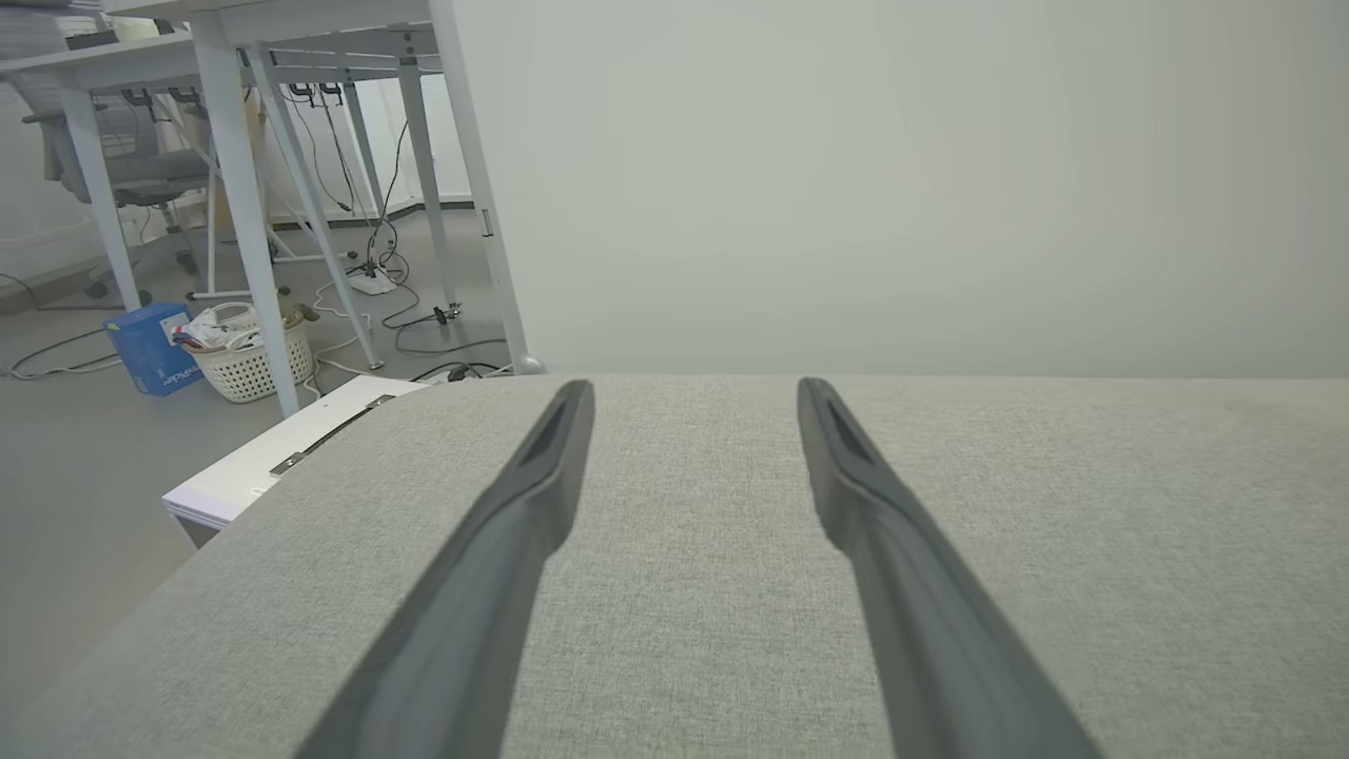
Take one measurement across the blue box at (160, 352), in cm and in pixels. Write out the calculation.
Actual span ≈ 23.1 cm
Opposite edges: (141, 308), (178, 391)
Span in pixels = √((178 − 141)² + (391 − 308)²) = 91 px
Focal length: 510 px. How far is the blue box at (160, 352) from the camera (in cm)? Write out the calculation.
Depth = focal length × actual span ÷ span in pixels = 510 × 23.1 ÷ 91 = 129.5 cm
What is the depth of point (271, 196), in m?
2.524
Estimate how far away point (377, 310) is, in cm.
173.5
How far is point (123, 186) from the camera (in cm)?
177.3
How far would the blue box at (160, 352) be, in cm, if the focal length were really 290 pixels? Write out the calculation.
Depth = focal length × actual span ÷ span in pixels = 290 × 23.1 ÷ 91 = 73.6 cm
